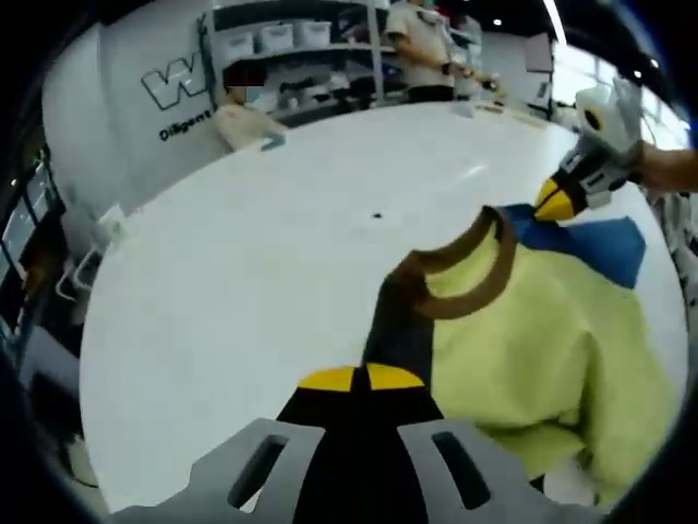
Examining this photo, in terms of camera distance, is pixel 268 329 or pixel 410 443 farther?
pixel 268 329

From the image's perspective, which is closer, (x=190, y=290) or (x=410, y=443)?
(x=410, y=443)

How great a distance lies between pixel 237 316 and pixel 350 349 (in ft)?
0.338

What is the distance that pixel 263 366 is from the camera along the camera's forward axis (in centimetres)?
15.6

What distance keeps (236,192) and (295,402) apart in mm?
336

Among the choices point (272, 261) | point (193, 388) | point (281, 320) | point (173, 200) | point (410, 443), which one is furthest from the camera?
point (173, 200)

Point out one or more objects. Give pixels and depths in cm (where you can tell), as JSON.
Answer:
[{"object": "white worktop", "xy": [251, 251], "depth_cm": 23.9}, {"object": "yellow sweatshirt", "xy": [524, 338]}]

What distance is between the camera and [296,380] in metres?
0.155

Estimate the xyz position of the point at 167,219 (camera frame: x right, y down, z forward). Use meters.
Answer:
(-0.267, -0.060, 0.245)

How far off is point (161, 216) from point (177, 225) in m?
0.048

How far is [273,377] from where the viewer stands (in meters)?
0.152

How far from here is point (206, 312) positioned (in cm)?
17.5

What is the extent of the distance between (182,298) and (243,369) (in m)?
0.097

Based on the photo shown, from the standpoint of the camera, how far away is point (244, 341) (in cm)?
16.7

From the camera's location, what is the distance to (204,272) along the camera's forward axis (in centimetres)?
20.4

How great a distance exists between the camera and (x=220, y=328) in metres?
0.169

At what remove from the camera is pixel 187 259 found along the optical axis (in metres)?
0.210

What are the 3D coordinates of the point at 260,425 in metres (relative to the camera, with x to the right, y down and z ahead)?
(-0.030, 0.052, 0.056)
